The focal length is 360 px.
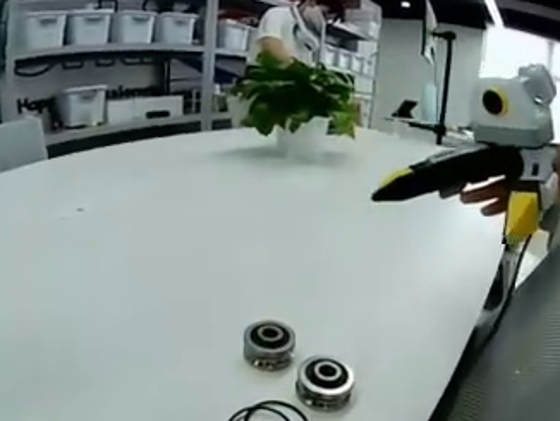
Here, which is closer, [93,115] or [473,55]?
[93,115]

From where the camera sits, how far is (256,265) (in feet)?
1.38

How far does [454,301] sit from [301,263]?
18.7 cm

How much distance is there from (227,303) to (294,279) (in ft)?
0.29

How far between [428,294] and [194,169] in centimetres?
64.0

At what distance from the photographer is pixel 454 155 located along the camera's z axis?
0.32m

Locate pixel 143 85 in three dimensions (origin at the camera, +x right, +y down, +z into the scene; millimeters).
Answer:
(-1134, -1099, 2815)

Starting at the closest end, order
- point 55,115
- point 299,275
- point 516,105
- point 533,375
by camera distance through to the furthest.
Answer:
point 533,375 → point 516,105 → point 299,275 → point 55,115

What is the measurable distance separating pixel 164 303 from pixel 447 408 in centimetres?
28.0

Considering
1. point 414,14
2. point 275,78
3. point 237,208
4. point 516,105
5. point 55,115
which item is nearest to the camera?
point 516,105

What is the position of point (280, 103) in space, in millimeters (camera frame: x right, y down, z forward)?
(1, -292, 966)

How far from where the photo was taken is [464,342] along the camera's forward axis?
301mm

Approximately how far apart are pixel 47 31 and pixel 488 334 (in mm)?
2387

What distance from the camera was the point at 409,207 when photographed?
2.293ft

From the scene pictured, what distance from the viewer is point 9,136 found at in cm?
95.0

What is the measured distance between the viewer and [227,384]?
24.2cm

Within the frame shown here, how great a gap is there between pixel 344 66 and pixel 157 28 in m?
2.49

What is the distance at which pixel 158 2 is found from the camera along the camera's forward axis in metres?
2.63

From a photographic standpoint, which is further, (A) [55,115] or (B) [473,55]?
(B) [473,55]

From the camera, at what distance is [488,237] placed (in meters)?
0.59

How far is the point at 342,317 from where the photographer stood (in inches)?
13.14

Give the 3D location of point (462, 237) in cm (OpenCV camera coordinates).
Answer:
(31.3, 3.7, 56.9)
